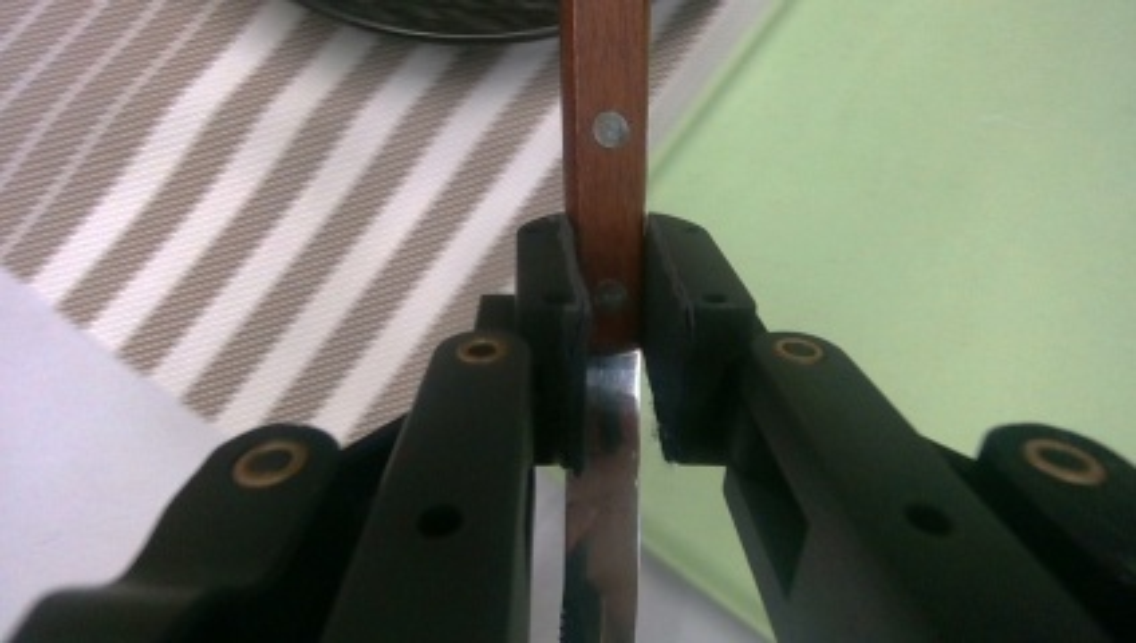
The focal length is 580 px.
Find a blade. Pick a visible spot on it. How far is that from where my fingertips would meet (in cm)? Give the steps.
Where the fingertips would meet: at (593, 296), depth ≈ 10.8 cm
Blade: at (601, 513), depth ≈ 10.0 cm
Ahead = object depth − fingertip depth = 10.0 − 10.8 = -0.8 cm
Right of the fingertips ≈ 0.1 cm
Down from the fingertips ≈ 3.8 cm
Straight-line distance = √(ahead² + right² + down²) = √((-0.8)² + 0.1² + 3.8²) = 3.9 cm
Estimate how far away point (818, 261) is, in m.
0.182
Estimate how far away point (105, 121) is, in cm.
17.3
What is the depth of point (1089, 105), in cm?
18.9
